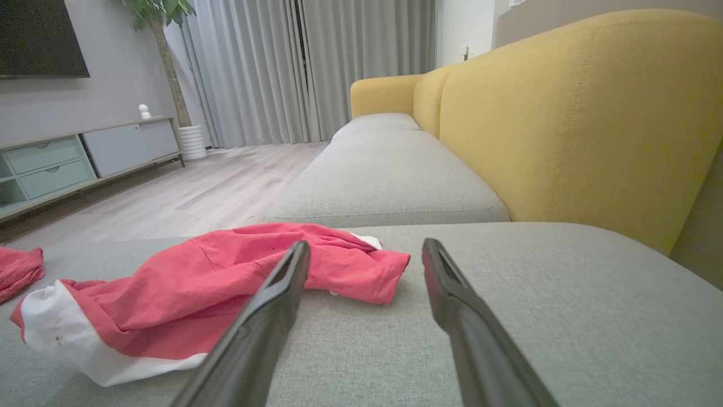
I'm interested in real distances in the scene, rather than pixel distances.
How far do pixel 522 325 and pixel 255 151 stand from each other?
3.467m

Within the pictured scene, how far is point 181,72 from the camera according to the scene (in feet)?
10.303

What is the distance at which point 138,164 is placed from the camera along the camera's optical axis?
7.242 ft

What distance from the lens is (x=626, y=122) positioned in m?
0.440

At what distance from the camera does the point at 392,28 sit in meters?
3.033

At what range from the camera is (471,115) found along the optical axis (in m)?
0.933

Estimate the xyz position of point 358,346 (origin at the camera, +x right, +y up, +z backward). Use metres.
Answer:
(-0.003, -0.099, -0.227)

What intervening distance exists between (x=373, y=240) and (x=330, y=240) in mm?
56

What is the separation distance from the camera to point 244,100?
3.429 m

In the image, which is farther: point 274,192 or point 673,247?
point 274,192

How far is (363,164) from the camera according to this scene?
32.80 inches

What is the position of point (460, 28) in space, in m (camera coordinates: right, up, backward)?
(0.742, 1.487, -2.057)

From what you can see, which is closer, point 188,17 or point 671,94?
point 671,94

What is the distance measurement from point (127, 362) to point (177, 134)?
308.4 centimetres

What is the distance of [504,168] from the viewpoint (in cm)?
66.0

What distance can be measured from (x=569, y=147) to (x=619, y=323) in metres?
0.359

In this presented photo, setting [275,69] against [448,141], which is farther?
[275,69]
